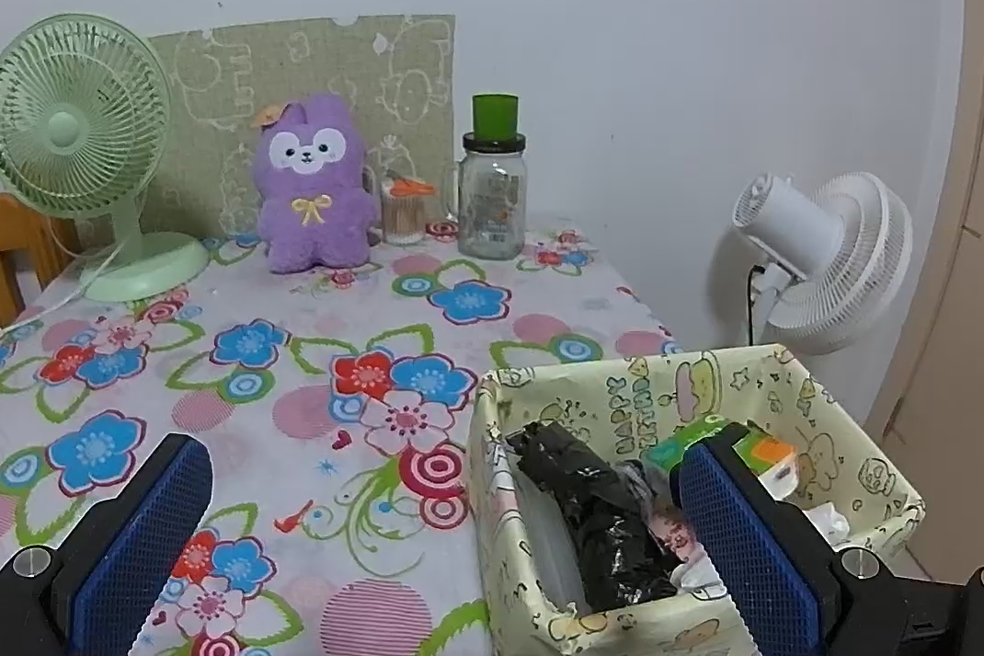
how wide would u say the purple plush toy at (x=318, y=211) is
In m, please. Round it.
Best guess: 0.12 m.
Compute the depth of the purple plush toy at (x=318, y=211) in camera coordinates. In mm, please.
I'd estimate 617 mm.
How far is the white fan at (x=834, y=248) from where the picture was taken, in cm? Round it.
66 cm, roughly.
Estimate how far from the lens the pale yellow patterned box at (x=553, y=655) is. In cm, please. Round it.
The camera is 16 cm from the pale yellow patterned box at (x=553, y=655).
